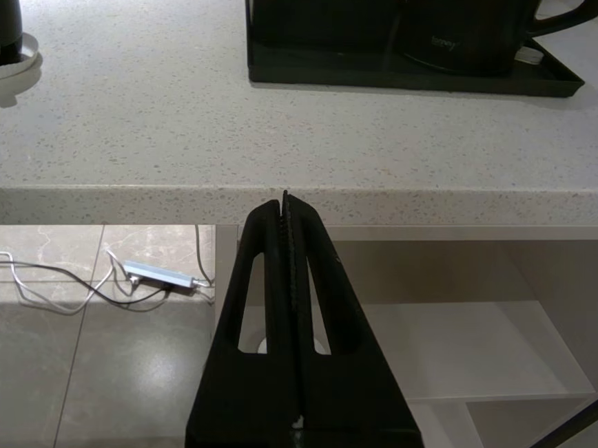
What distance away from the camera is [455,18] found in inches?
18.26

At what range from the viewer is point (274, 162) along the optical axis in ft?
1.09

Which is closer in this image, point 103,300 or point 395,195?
point 395,195

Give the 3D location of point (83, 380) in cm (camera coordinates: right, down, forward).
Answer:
(-54.7, 39.9, 105.5)

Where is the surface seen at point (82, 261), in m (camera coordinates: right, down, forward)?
(-0.665, 0.116, 1.281)

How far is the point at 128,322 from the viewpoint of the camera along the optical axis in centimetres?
117.8

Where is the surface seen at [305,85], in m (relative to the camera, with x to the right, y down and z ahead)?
(0.004, -0.131, 0.424)

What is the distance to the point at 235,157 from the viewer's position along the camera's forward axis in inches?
13.02

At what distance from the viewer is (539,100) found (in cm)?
43.7

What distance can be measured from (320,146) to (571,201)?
0.622 feet

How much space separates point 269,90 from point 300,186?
0.463 feet

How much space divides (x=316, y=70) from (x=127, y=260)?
1068mm

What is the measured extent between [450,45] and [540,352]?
18.51 inches

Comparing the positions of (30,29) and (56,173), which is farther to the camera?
(30,29)

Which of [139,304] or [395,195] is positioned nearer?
[395,195]

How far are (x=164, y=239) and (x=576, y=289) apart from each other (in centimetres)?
108.8

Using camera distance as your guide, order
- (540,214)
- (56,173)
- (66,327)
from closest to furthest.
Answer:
(56,173), (540,214), (66,327)

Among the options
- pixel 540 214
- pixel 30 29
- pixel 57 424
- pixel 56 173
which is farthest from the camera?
pixel 57 424

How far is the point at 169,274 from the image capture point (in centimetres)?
129.6

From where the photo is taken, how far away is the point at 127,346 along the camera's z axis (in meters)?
1.13

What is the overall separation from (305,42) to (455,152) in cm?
23.0

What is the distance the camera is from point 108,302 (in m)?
1.21

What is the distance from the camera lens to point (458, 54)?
473 millimetres
